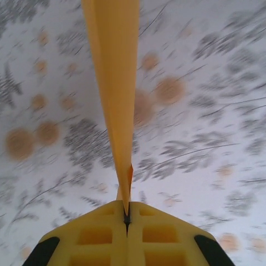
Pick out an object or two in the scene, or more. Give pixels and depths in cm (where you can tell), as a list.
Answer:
- paper plane (115,83)
- floral cloth (220,144): 21.8 cm

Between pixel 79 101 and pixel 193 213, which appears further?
pixel 79 101

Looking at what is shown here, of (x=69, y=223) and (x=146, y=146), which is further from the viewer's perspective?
(x=146, y=146)

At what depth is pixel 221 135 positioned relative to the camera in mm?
218

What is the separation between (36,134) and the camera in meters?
0.254

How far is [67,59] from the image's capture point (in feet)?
0.821

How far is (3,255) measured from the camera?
0.836ft

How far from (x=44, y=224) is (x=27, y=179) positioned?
5.6cm

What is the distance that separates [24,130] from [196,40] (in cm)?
22.1

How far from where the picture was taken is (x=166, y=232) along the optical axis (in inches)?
2.81

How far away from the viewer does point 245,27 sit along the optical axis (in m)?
0.218

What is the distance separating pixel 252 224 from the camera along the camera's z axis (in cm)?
21.0

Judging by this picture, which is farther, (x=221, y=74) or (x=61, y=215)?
(x=61, y=215)

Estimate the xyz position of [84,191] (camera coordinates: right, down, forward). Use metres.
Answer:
(-0.055, 0.066, 0.240)

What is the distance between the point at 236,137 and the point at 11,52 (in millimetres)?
281

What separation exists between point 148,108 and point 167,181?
7.8 centimetres

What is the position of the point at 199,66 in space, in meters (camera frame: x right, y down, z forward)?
(0.068, -0.069, 0.224)

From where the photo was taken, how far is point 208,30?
0.735 feet
